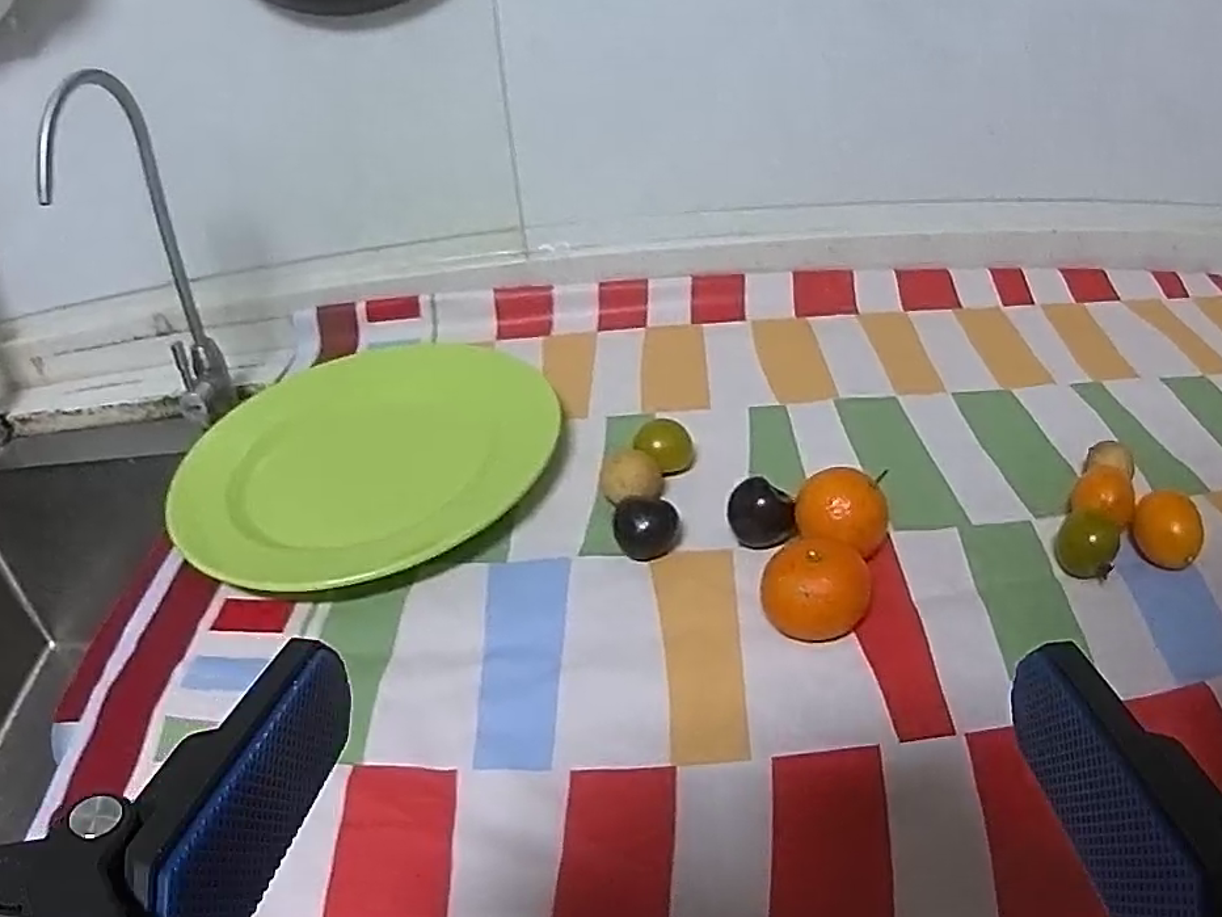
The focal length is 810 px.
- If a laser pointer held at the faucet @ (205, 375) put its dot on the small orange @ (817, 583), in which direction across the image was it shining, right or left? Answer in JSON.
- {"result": "right"}
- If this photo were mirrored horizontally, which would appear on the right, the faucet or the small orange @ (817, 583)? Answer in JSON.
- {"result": "the faucet"}
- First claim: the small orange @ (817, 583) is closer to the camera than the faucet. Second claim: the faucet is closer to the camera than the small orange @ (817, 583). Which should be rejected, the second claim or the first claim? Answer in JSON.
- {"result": "the second claim"}
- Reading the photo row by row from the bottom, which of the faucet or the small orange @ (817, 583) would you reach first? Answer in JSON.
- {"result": "the small orange"}
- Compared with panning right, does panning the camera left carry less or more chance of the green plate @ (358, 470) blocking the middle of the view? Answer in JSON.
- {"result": "more"}
